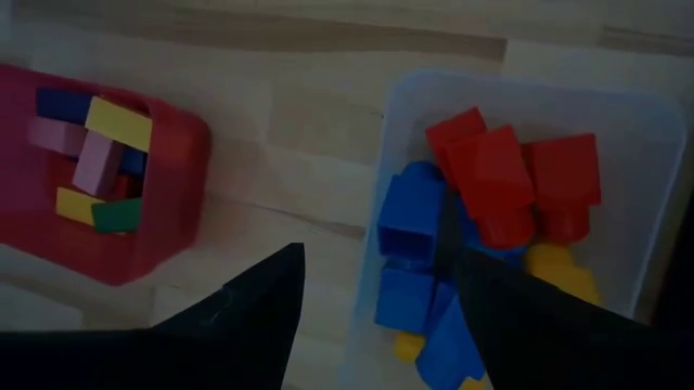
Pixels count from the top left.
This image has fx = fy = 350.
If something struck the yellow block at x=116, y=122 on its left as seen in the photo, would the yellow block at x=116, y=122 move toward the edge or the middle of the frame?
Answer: the middle
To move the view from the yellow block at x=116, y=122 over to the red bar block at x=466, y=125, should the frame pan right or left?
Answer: right
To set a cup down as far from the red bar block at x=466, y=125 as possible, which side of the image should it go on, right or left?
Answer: left
